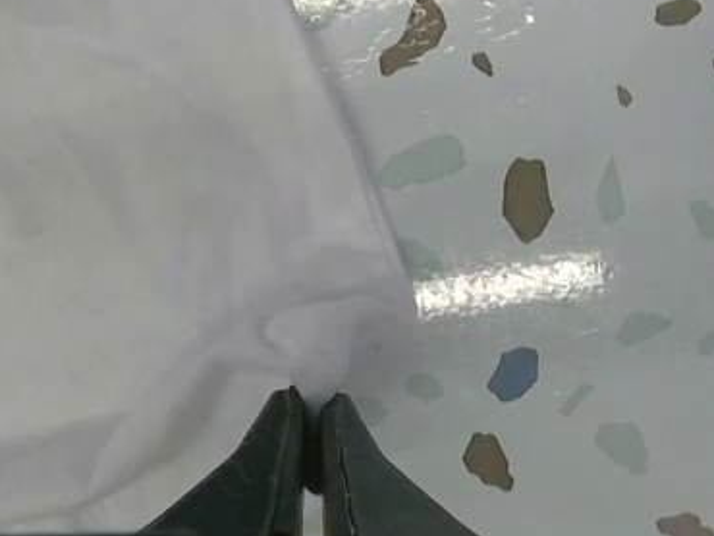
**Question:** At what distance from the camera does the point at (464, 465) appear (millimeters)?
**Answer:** Close to 205 mm.

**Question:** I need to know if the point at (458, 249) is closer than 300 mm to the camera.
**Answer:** Yes.

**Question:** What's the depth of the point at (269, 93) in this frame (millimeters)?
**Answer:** About 180 mm.

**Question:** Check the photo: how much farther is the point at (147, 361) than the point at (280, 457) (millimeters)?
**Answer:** It's 90 mm deeper.

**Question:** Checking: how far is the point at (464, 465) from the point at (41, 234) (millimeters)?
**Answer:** Around 126 mm.

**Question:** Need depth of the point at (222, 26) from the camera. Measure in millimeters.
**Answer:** Around 176 mm.

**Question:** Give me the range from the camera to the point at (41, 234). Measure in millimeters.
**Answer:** I'd say 185 mm.

